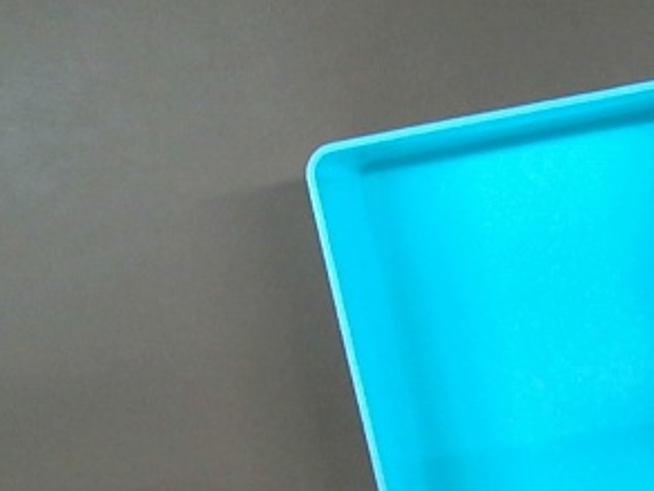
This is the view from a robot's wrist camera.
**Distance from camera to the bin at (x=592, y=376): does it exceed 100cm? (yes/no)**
No.

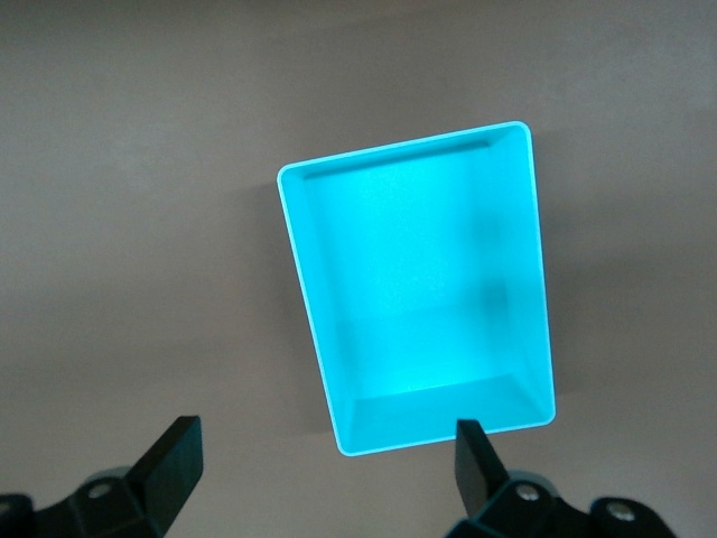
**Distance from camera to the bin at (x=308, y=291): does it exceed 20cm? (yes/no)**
Yes.

